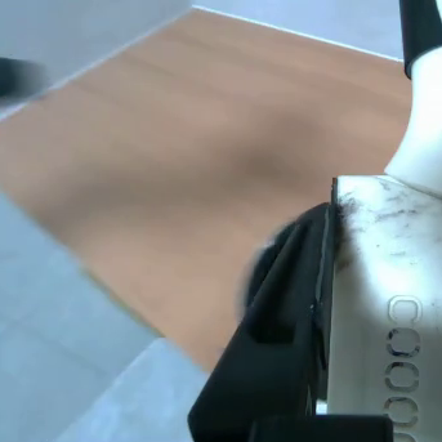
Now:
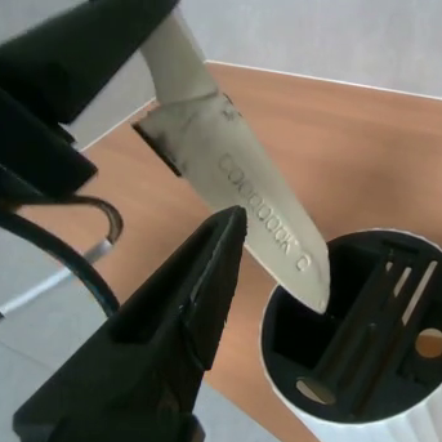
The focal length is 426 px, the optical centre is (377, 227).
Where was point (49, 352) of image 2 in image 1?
[1, 305]
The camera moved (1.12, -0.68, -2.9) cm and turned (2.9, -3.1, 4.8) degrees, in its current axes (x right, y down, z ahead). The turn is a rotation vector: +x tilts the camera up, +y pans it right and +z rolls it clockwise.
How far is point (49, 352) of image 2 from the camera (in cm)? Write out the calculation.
Same point in image 1: (1, 305)
Lens distortion: small
Corrected for the turn = (1, 305) rotated by (-2.9, 3.1, -4.8) degrees = (44, 353)
Disparity in x = 44 − 49 = -5 px, too small to triangulate
Depth ≈ 101.6 cm
